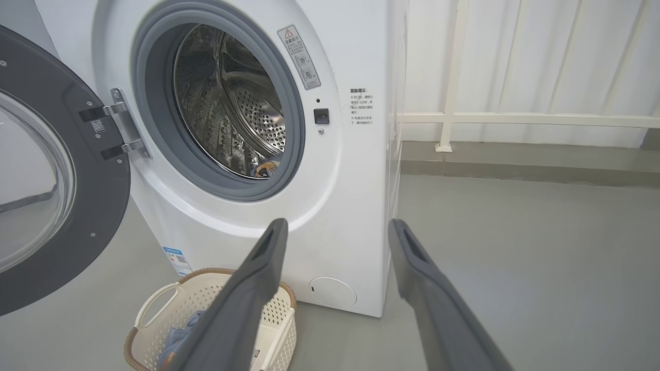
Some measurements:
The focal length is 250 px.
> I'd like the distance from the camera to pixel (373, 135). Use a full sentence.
By my estimate, pixel (373, 135) is 33.6 centimeters from the camera.
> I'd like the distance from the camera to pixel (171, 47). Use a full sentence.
By my estimate, pixel (171, 47) is 43.1 centimeters from the camera.
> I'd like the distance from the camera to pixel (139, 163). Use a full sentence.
By my estimate, pixel (139, 163) is 51.7 centimeters from the camera.
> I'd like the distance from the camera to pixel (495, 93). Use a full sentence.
By my estimate, pixel (495, 93) is 101.2 centimeters from the camera.
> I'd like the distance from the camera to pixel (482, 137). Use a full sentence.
By my estimate, pixel (482, 137) is 118.8 centimeters from the camera.
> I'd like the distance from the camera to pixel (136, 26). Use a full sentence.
By my estimate, pixel (136, 26) is 36.8 centimeters from the camera.
